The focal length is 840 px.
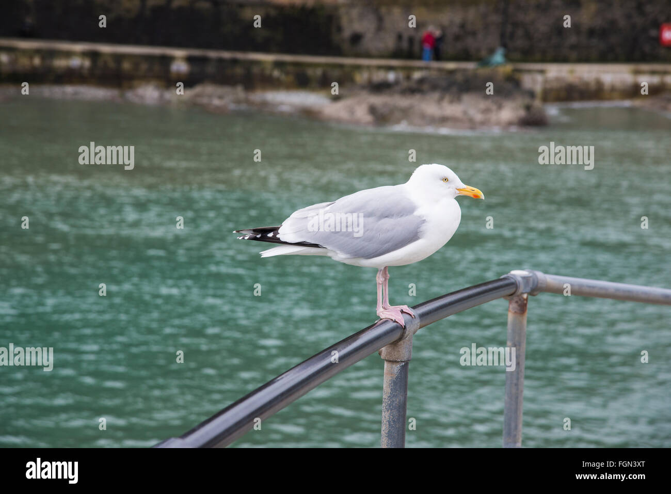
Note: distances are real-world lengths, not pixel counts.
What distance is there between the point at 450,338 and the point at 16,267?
625 centimetres

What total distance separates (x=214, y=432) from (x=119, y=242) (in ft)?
40.7

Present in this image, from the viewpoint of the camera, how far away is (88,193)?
16438 millimetres

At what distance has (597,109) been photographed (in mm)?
31922

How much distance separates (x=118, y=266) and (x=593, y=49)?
1197 inches

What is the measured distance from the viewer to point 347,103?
28688 millimetres

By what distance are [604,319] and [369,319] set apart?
309cm

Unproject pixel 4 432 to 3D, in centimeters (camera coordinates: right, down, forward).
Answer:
(-290, 163, 732)

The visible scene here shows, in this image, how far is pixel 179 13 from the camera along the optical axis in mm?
34750

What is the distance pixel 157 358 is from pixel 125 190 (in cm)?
852

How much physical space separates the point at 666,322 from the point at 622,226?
4.94 meters

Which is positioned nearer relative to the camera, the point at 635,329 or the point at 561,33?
the point at 635,329

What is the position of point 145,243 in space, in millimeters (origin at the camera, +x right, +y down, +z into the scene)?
(-3028, -58, 13344)

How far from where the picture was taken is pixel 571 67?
33.7m

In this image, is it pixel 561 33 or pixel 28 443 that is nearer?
pixel 28 443

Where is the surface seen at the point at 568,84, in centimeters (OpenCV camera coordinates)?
(928, -645, 3328)

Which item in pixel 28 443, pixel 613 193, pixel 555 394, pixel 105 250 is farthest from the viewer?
pixel 613 193

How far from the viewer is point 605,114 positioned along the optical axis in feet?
100

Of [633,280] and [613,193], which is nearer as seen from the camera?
[633,280]

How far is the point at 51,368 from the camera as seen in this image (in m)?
8.78

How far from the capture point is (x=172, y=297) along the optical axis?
11.1 m

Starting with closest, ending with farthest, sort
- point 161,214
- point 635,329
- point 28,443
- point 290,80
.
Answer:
1. point 28,443
2. point 635,329
3. point 161,214
4. point 290,80

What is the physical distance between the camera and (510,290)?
236cm
